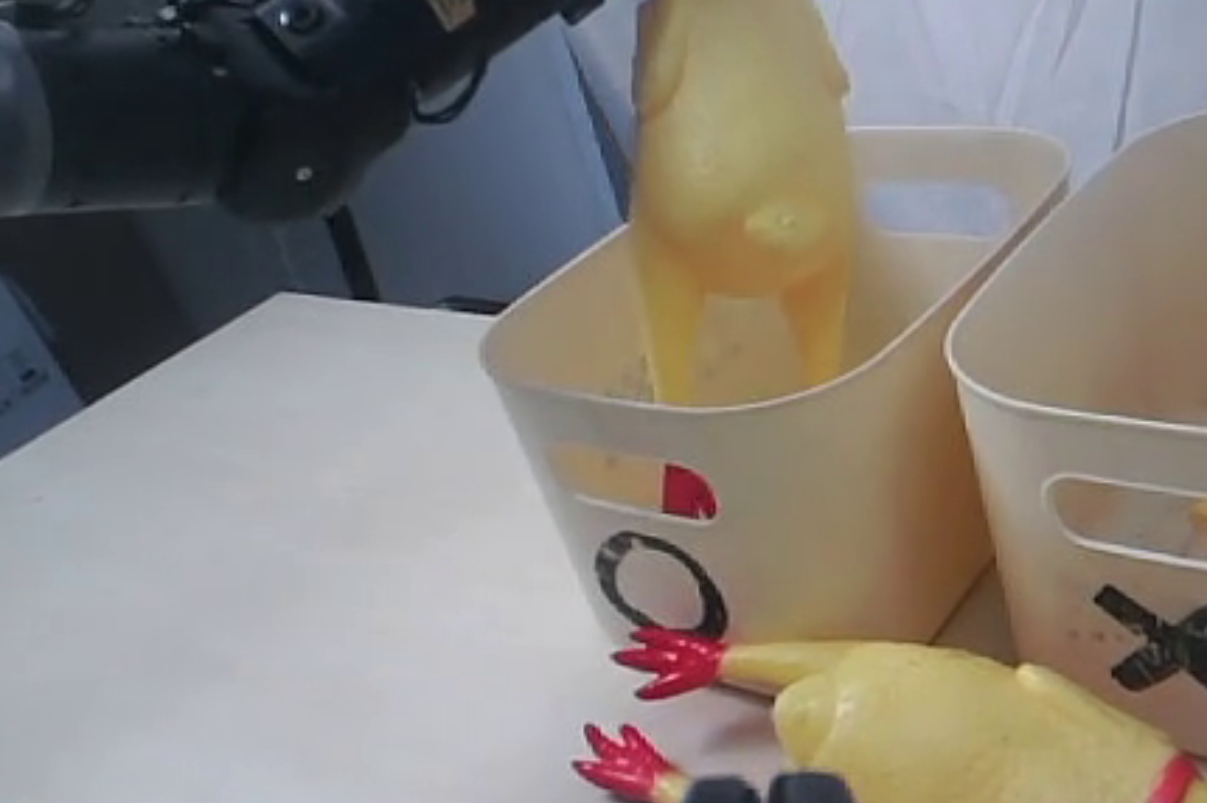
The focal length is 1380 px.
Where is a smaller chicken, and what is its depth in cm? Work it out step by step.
Pixel: (742, 85)
Opposite edges: (638, 147), (849, 147)
Size in pixels = 849 - 638 = 211 px
Physical size ≈ 7.6 cm
Distance = focal length · physical size / size in pixels = 1380 · 7.6 / 211 = 49.7 cm
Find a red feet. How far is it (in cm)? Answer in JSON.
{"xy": [686, 661], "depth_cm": 51.8}
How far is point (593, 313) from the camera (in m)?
0.581
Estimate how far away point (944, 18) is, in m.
0.765
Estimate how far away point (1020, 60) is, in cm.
75.5
